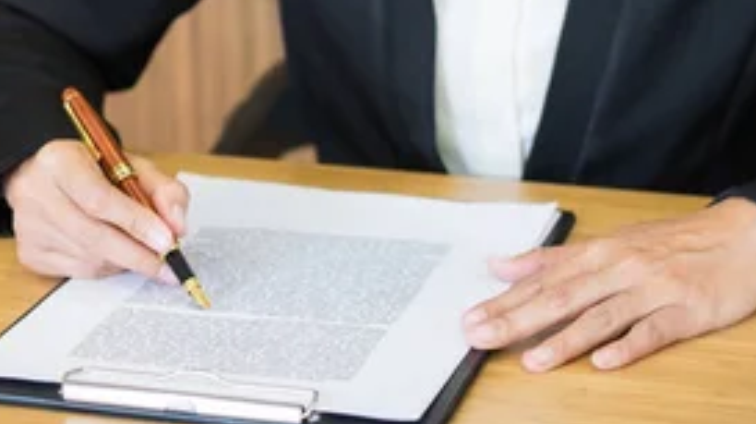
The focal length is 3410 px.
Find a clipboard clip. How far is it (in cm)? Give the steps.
Location: (189, 394)
Opposite edges: (59, 383), (317, 408)
Apparent size = sqrt((317 - 59)^2 + (408 - 383)^2) = 259 px
True size: about 12.1 cm
Distance = focal length * true size / apparent size = 3410 * 12.1 / 259 = 159.3 cm
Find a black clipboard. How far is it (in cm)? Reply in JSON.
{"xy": [267, 397], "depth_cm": 158.8}
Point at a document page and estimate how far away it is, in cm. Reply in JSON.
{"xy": [289, 297], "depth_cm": 172.5}
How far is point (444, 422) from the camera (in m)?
1.585
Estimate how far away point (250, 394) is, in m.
1.590
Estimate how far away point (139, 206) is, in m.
1.764
